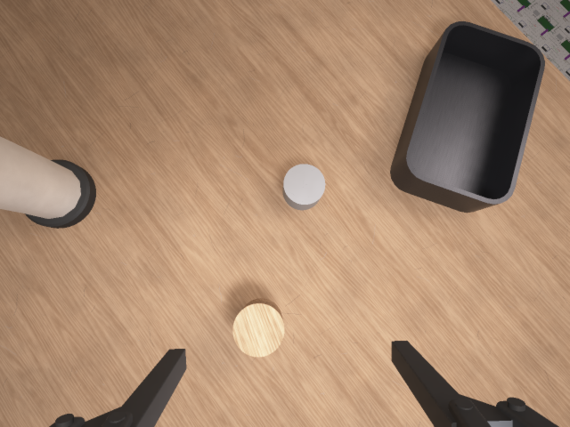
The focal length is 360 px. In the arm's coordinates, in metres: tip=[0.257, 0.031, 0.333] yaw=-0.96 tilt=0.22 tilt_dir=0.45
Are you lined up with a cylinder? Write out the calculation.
Cylinder: pixel (258, 328)
Spot straight below the gripper: (278, 301)
Error right in the picture ≈ -0.022 m
Error up in the picture ≈ -0.021 m
Picture right, in the arm's axes = (cos(yaw), sin(yaw)) = (cos(-0.96), sin(-0.96)) = (0.574, -0.819)
Picture up, in the arm's axes = (-sin(yaw), cos(yaw)) = (0.819, 0.574)
Move = error right · picture right + error up · picture up = -0.022 · (0.574, -0.819) + (-0.021) · (0.819, 0.574) = (-0.030, 0.006) m
Target = tip + move = (0.257, 0.031) + (-0.030, 0.006) = (0.227, 0.037) m
Distance to move = √((-0.030)² + 0.006²) = 0.031 m
Lined up (within 0.02 m)? 0.031 ≥ 0.02, so no
